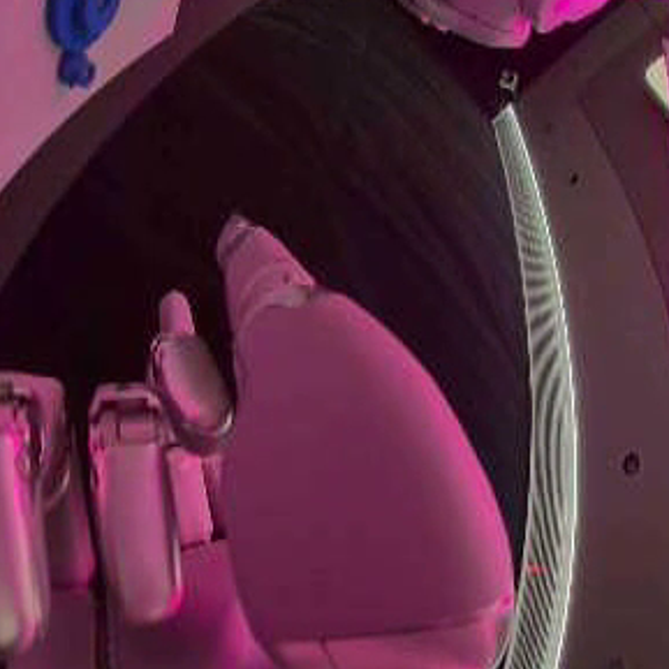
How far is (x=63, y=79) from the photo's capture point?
0.122 m

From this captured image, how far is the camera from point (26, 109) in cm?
10.8

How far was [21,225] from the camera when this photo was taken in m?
0.162

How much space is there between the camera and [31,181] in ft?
0.507

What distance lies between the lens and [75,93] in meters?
0.149

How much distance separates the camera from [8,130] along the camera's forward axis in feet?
0.329

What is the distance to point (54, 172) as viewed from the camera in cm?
18.0
